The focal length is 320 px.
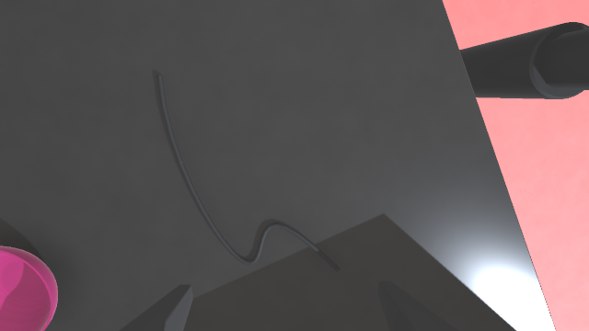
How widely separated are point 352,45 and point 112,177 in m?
0.36

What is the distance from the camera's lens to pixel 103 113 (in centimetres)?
41.0

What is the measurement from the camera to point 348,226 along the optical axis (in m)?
0.45

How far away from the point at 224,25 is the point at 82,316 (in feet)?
1.52

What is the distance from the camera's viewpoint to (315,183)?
1.426 ft

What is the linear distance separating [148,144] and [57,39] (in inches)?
6.38

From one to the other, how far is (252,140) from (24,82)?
0.29 metres

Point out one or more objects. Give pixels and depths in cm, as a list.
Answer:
- bowl (26, 291): 45.9 cm

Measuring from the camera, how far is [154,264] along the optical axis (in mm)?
457

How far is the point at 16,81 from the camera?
399mm

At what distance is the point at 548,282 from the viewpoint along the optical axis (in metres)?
1.28

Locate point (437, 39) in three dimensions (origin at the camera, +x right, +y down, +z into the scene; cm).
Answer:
(17.8, -15.6, 39.7)

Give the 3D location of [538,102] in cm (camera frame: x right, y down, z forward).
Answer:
(85.7, -22.1, 112.2)

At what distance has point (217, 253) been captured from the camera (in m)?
0.46

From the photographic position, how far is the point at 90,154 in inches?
16.58

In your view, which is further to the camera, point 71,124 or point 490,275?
point 490,275

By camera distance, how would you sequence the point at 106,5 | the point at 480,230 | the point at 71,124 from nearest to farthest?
the point at 106,5, the point at 71,124, the point at 480,230

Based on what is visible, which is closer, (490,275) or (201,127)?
(201,127)
